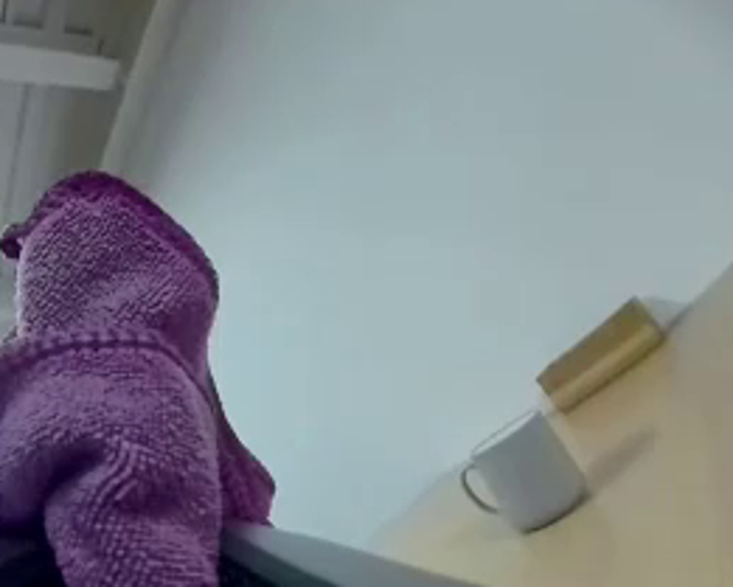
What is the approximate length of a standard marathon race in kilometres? About 42.2 kilometres
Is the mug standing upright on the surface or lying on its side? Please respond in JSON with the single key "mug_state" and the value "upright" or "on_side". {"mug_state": "upright"}
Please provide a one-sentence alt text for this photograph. A tilted view shows purple textured fabric beside a pale mug and a brown block-like object on a light surface.
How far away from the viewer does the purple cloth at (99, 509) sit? Approximately 5.9 centimetres
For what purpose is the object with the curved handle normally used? Drinking beverages
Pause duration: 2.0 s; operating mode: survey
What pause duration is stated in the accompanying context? 2.0 s
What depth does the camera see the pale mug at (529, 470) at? Approximately 40.2 centimetres
